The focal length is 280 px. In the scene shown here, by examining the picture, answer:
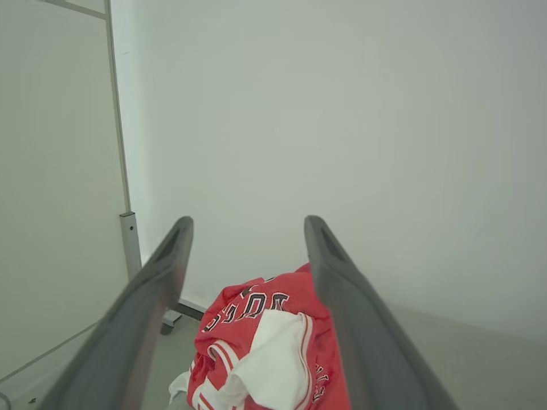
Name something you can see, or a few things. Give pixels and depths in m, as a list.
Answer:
- garment [266, 342]: 0.290 m

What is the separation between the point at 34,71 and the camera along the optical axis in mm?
562

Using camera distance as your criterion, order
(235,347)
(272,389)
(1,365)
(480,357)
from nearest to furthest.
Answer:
(272,389) < (235,347) < (480,357) < (1,365)

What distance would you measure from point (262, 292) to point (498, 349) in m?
0.334

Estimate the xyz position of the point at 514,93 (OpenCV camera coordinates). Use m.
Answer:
(0.400, -0.185, 0.485)

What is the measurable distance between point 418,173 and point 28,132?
845 mm

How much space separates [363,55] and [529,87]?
0.277 meters

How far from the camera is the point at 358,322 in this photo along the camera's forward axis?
6.8 centimetres

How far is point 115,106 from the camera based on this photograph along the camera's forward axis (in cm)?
75.9

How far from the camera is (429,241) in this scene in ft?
1.887

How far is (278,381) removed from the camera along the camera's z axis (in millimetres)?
248

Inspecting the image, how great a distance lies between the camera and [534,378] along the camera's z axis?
330 mm

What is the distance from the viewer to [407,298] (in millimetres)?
609

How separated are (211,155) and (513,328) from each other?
2.482ft

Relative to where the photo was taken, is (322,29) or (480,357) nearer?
(480,357)

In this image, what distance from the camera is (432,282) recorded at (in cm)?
58.5

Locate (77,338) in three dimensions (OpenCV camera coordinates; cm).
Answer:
(-55.7, 38.2, 70.2)

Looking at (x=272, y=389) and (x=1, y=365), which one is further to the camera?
(x=1, y=365)
